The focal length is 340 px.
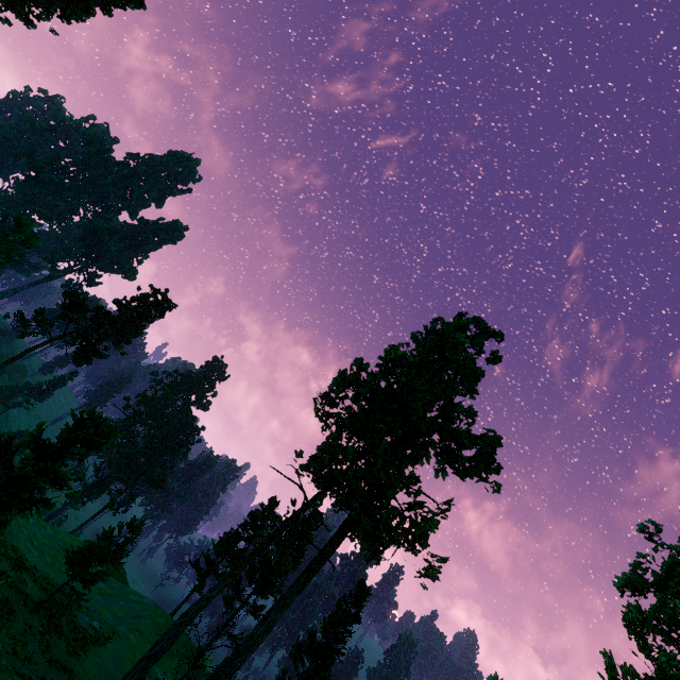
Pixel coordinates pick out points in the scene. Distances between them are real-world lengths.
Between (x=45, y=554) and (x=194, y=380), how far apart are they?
41075 mm

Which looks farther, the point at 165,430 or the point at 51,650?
the point at 165,430

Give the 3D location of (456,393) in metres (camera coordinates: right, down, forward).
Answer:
(8.75, 4.04, 25.58)

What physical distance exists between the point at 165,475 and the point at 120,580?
2214 cm

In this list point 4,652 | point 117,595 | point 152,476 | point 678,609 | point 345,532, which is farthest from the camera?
point 152,476

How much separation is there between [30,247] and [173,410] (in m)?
39.0

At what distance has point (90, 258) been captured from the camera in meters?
78.0

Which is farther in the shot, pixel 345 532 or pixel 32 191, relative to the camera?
pixel 32 191

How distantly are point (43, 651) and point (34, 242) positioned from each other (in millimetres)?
68976

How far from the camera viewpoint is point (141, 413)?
68688 millimetres

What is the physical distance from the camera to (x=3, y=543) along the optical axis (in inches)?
958

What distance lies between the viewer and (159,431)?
230 feet

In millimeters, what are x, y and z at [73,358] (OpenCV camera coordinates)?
(-31288, 2186, 39969)

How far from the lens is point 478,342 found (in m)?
36.2

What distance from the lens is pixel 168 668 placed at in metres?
27.5

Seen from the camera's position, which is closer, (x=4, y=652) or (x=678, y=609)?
(x=678, y=609)

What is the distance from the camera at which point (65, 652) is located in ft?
60.5

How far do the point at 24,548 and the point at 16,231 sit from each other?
4336 centimetres

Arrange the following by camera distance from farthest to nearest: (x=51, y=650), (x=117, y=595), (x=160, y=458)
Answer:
(x=160, y=458) → (x=117, y=595) → (x=51, y=650)

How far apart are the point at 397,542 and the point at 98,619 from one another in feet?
79.1

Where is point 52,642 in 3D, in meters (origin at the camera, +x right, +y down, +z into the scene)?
(-15.22, 16.00, 18.00)

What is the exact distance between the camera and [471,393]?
35.7 metres

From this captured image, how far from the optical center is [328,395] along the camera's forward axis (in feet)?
94.0
